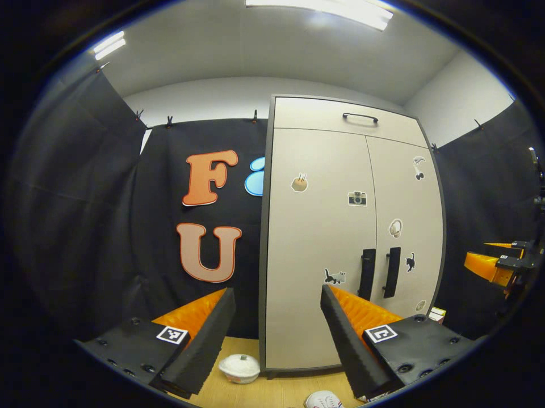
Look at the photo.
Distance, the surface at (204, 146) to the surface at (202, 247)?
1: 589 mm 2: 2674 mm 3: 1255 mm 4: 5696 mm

1

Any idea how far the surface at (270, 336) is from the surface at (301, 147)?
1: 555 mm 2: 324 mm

1

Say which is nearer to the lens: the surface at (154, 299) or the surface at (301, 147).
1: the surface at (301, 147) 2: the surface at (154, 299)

1

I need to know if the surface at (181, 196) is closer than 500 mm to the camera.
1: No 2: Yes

1

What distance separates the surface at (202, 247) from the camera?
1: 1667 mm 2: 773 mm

2

